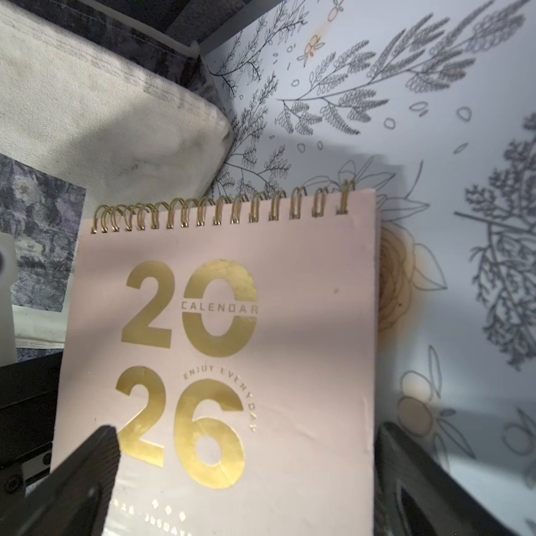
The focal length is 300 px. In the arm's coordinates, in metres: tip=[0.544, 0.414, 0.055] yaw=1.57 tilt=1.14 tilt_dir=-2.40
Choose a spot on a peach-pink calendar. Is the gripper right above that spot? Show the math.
Peach-pink calendar: pixel (229, 348)
Spot straight below the gripper: (257, 439)
Offset right in the image ~ -0.007 m
Offset up in the image ~ 0.027 m
Image right, in the arm's axes = (cos(yaw), sin(yaw)) = (cos(1.57), sin(1.57)) = (0.001, 1.000)
Image up, in the arm's axes = (-sin(yaw), cos(yaw)) = (-1.000, 0.001)
Move = offset right * image right + offset up * image up = -0.007 * (0.001, 1.000) + 0.027 * (-1.000, 0.001) = (-0.027, -0.007) m
New position = tip + move = (0.544, 0.414) + (-0.027, -0.007) = (0.517, 0.407) m
Length of the move = sqrt((-0.027)**2 + (-0.007)**2) = 0.028 m
Lined up (within 0.02 m)? 0.028 >= 0.02, so no
